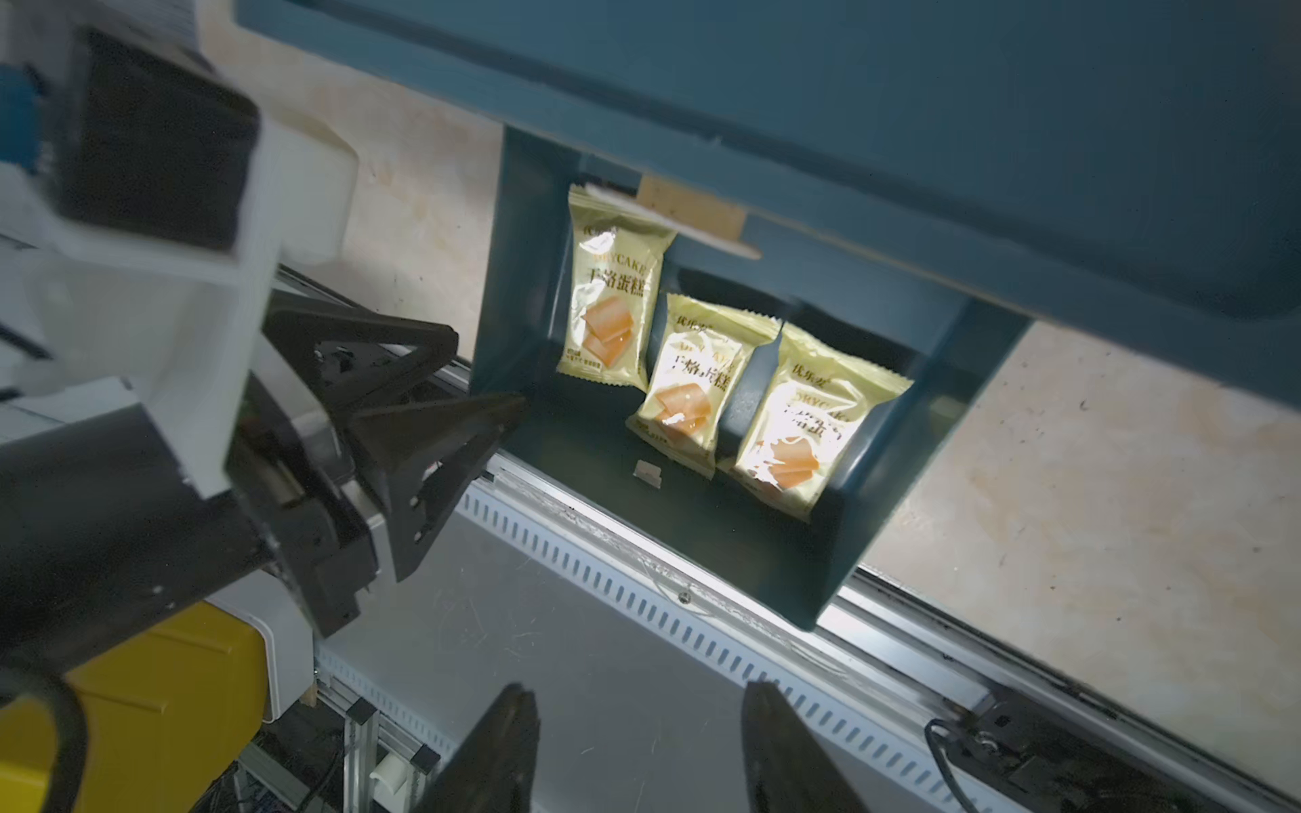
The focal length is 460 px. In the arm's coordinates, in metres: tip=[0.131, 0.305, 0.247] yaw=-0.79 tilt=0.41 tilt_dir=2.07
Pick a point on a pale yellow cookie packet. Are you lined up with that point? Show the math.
Pale yellow cookie packet: pixel (824, 393)
Where the gripper would land: (772, 432)
Error right in the picture ≈ 0.020 m
Error up in the picture ≈ 0.021 m
Picture right, in the arm's axes = (cos(yaw), sin(yaw)) = (cos(-0.79), sin(-0.79)) = (0.704, -0.710)
Picture up, in the arm's axes = (-sin(yaw), cos(yaw)) = (0.710, 0.704)
Move = error right · picture right + error up · picture up = 0.020 · (0.704, -0.710) + 0.021 · (0.710, 0.704) = (0.029, 0.001) m
Goal = tip + move = (0.131, 0.305) + (0.029, 0.001) = (0.160, 0.306) m
Distance to move = √(0.029² + 0.001²) = 0.029 m
Lined up (within 0.02 m)? 0.029 ≥ 0.02, so no
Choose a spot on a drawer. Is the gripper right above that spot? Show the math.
Drawer: pixel (901, 323)
Where the gripper would land: (772, 432)
Error right in the picture ≈ 0.047 m
Error up in the picture ≈ 0.049 m
Picture right, in the arm's axes = (cos(yaw), sin(yaw)) = (cos(-0.79), sin(-0.79)) = (0.704, -0.710)
Picture up, in the arm's axes = (-sin(yaw), cos(yaw)) = (0.710, 0.704)
Move = error right · picture right + error up · picture up = 0.047 · (0.704, -0.710) + 0.049 · (0.710, 0.704) = (0.068, 0.001) m
Goal = tip + move = (0.131, 0.305) + (0.068, 0.001) = (0.199, 0.306) m
Distance to move = √(0.068² + 0.001²) = 0.068 m
Lined up (within 0.02 m)? 0.068 ≥ 0.02, so no
